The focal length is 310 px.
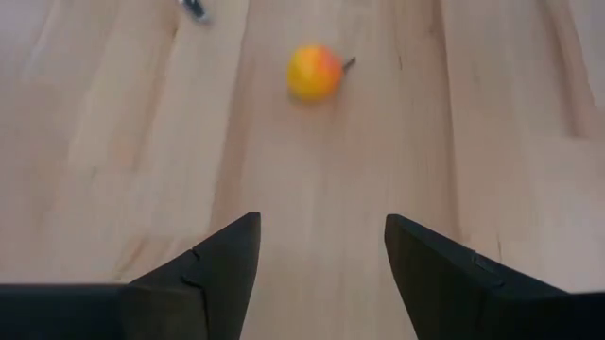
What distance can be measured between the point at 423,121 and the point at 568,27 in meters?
0.134

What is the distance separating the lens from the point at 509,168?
0.586 feet

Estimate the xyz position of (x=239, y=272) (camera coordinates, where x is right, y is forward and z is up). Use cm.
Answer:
(-1.6, 8.0, -2.6)

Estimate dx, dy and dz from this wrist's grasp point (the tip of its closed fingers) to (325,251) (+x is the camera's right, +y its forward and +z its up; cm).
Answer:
(0.3, 5.3, -2.4)

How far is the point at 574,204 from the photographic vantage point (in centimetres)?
17.2

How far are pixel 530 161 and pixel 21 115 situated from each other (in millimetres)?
310

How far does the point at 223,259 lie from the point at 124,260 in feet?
0.393

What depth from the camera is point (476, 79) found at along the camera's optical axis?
198 mm

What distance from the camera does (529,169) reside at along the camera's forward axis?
0.585 ft

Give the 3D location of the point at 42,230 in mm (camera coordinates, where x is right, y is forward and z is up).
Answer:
(-140, 164, -32)

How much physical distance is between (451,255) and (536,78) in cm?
19.2

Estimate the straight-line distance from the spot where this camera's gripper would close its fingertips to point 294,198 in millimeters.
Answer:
64

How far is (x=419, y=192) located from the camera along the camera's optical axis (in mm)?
174

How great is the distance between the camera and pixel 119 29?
0.207m

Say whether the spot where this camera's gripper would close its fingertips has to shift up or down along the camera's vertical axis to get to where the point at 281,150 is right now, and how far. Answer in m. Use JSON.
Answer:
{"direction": "up", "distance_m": 0.031}

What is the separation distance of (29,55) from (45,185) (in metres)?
0.095

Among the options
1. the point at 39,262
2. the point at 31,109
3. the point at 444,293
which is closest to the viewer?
the point at 444,293

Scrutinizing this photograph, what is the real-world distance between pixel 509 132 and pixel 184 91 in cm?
20.3

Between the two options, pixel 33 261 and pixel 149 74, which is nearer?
pixel 33 261

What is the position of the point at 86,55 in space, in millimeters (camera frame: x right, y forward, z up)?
(-141, 201, 77)

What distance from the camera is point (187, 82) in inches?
7.65

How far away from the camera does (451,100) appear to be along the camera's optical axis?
192mm

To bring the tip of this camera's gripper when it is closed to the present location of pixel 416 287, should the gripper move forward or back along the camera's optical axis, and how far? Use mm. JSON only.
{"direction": "back", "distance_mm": 26}

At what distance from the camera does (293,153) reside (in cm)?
18.0

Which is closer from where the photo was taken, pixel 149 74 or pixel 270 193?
pixel 270 193

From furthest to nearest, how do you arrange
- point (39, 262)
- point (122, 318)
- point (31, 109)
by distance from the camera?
point (31, 109)
point (39, 262)
point (122, 318)

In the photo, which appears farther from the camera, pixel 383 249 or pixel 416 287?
pixel 383 249
